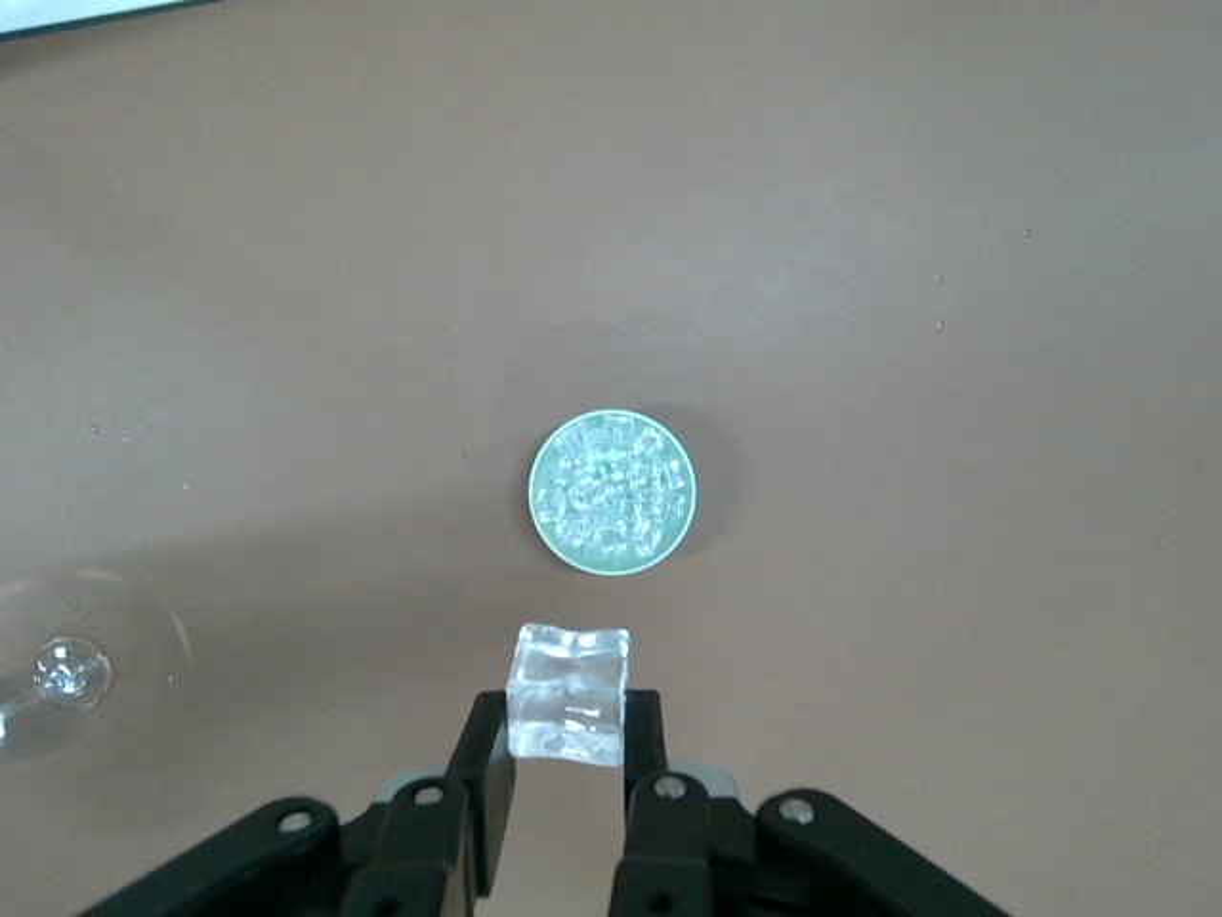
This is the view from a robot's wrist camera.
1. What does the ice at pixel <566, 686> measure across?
~0.025m.
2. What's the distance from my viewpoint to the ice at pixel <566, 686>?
~0.157m.
